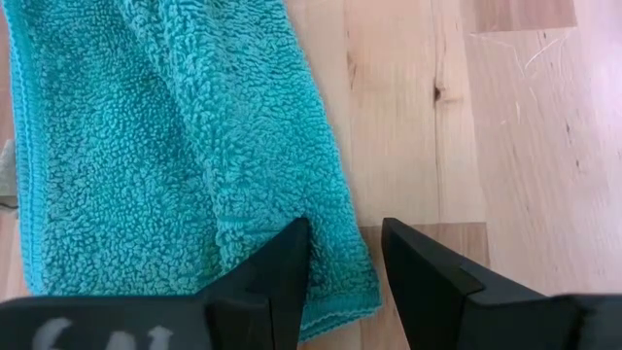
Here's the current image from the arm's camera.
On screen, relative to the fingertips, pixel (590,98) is higher.
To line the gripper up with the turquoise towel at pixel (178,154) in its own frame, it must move 2.5 centimetres up.
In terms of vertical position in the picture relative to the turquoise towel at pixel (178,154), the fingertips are further down.
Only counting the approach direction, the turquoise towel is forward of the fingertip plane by 1.3 centimetres.
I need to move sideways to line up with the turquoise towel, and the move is 5.9 centimetres to the left.
